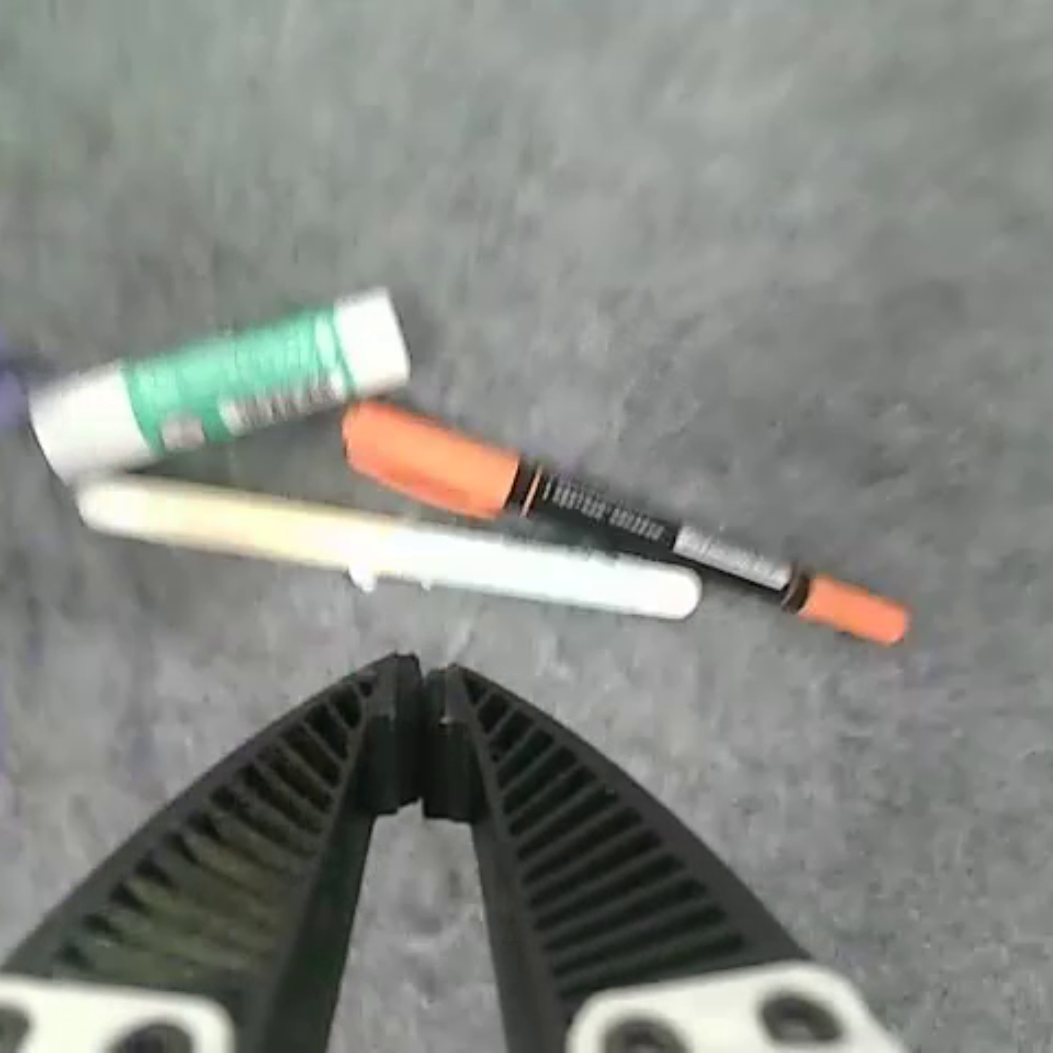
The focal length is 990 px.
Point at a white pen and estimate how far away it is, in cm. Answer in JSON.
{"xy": [398, 551], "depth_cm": 23.4}
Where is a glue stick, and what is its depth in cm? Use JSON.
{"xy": [222, 385], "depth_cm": 21.9}
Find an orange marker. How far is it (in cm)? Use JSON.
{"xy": [626, 525], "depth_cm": 23.6}
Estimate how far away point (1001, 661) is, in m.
0.24
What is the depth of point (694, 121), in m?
0.24
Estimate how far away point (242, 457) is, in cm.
23.7
